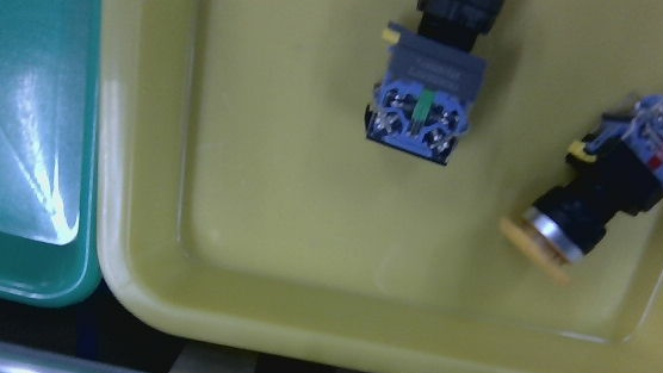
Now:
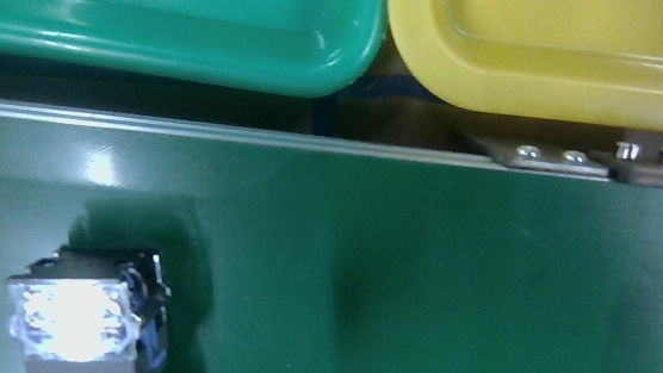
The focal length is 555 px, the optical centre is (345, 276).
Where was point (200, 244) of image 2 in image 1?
out of view
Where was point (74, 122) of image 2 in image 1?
out of view
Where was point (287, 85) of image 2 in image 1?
[28, 300]
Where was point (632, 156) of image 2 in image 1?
out of view
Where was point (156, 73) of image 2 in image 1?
out of view
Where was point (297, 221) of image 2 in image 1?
out of view
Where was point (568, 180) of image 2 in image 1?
out of view
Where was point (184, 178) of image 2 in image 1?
out of view
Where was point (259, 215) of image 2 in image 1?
out of view
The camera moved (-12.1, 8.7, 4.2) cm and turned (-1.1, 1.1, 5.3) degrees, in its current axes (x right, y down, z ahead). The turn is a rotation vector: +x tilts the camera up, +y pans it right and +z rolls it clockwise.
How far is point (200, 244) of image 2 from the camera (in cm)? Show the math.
In image 1: out of view, so can't triangulate
Depth ≈ 17.4 cm
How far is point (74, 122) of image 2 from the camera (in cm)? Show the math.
In image 1: out of view, so can't triangulate
Depth ≈ 16.0 cm
